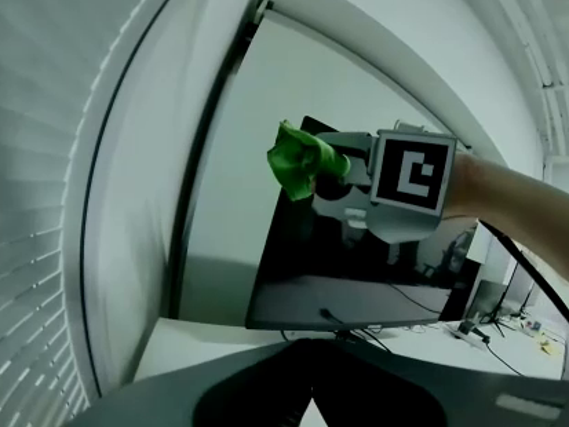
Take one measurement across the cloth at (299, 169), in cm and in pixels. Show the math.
Real size ≈ 6.6 cm
Endpoints: (285, 191), (320, 139)
Size in the image = √((320 − 285)² + (191 − 139)²) = 63 px
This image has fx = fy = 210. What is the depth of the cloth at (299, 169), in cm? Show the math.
Depth = focal length × real size / size in the image = 210 × 6.6 / 63 = 22.0 cm
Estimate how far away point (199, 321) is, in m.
0.598
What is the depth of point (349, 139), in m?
0.213
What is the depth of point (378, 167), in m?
0.139
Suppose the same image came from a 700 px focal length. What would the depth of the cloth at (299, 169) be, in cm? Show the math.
Depth = focal length × real size / size in the image = 700 × 6.6 / 63 = 73.3 cm
